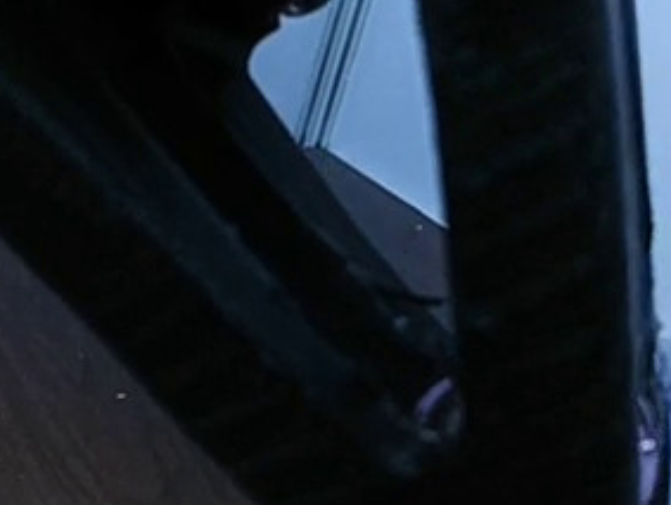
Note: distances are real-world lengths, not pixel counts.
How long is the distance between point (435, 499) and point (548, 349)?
0.036ft

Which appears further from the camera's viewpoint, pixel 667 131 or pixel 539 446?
pixel 667 131

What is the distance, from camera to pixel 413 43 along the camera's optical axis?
2.785 ft

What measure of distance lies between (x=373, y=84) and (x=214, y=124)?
85.1cm

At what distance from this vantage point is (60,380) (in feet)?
1.309

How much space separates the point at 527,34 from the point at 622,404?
0.062ft

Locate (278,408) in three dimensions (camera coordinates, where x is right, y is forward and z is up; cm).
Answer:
(-0.3, 4.5, -0.9)

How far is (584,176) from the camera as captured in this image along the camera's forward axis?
0.037 meters

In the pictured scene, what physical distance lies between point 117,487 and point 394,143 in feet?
1.964

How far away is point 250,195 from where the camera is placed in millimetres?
68

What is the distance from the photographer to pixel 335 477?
0.045 m

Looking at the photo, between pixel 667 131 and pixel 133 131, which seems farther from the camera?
pixel 667 131

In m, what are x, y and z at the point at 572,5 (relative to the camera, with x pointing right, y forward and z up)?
(0.011, 0.035, 0.011)

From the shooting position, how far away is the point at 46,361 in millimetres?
409

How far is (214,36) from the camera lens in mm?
81

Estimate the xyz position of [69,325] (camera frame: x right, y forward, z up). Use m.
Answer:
(-0.152, 0.443, -0.043)

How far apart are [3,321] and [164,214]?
41.9 cm

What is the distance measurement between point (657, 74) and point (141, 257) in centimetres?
66.1

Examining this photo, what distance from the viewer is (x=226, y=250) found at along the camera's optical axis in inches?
2.01

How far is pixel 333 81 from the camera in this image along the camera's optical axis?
932mm
